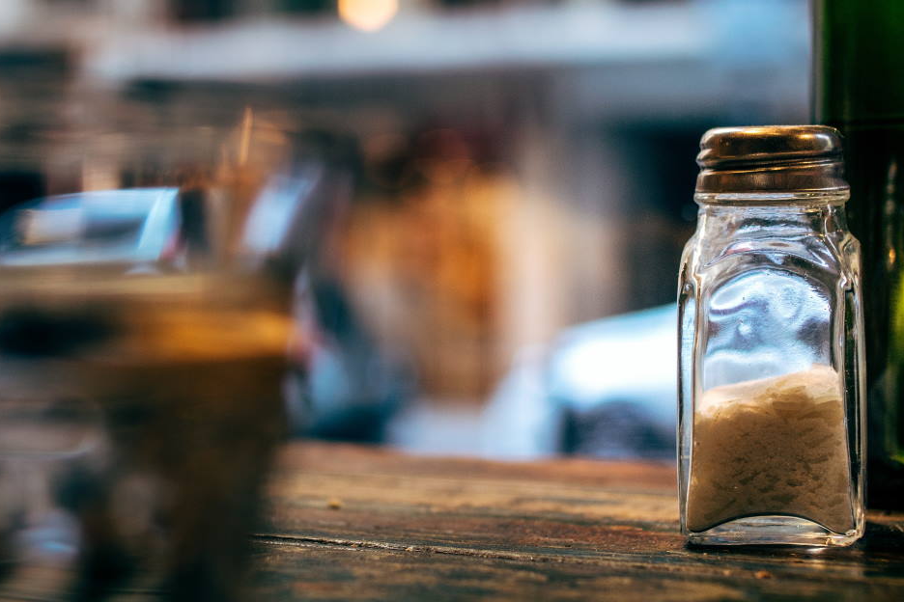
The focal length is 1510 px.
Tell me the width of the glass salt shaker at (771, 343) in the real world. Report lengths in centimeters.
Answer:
around 4.5 centimeters
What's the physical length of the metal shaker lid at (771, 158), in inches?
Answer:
around 1.4 inches
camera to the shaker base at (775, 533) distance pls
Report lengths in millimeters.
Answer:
around 368 millimeters
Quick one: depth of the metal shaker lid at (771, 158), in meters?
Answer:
around 0.367 meters
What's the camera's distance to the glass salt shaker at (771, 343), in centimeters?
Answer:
around 37.5 centimeters
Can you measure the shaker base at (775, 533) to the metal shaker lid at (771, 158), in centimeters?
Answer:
around 9.1 centimeters
